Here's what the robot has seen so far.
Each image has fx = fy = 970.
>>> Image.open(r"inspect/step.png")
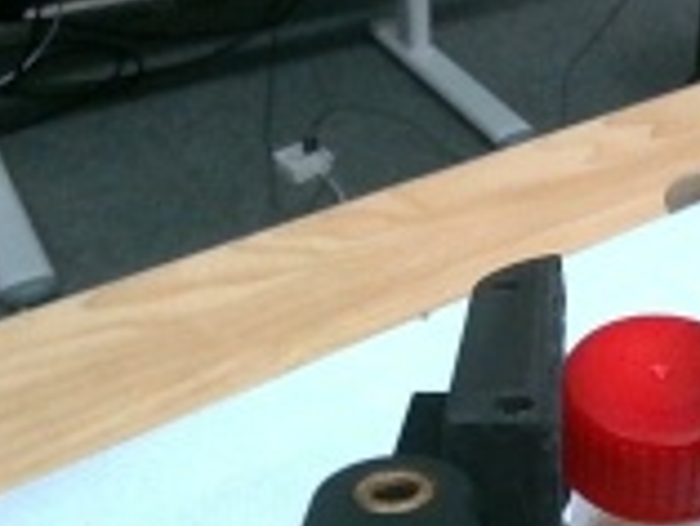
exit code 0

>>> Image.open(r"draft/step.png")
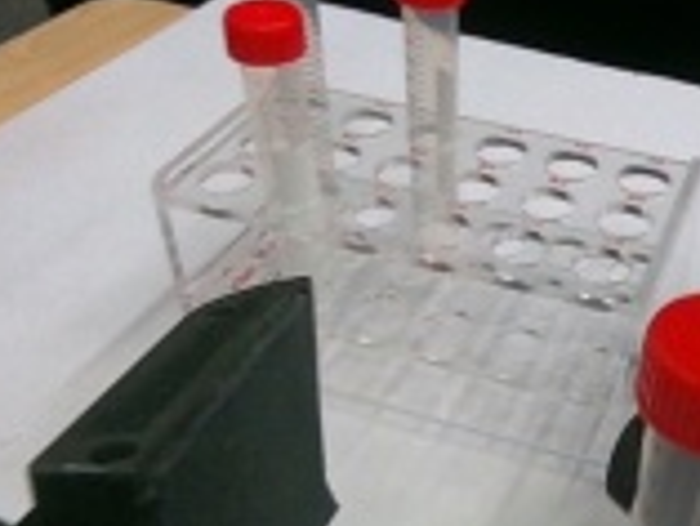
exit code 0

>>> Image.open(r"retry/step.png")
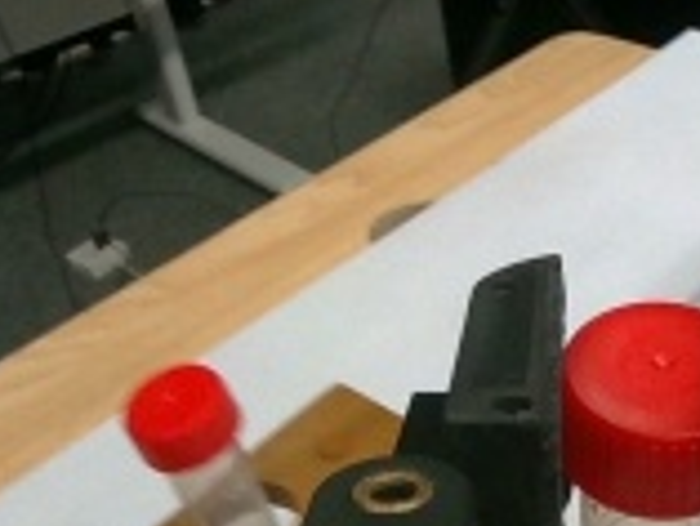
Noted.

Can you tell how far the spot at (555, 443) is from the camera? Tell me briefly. It's 0.073 m away.
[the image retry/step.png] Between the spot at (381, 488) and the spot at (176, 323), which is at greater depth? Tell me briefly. The spot at (176, 323) is the more distant one.
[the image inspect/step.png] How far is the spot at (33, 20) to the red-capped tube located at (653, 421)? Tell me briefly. Roughly 2.009 m in a straight line.
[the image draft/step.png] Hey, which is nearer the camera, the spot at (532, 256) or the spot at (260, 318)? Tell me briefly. The spot at (260, 318) is nearer the lens.
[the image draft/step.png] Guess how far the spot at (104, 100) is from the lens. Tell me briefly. Looks like 0.509 m.
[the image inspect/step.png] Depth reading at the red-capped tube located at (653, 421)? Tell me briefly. That's 0.080 m.
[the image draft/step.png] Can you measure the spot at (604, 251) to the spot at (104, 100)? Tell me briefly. Approximately 0.310 m.
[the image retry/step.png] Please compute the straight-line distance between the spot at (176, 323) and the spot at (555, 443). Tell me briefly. Around 0.417 m, point to point.
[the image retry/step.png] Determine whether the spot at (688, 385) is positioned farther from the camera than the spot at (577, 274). no
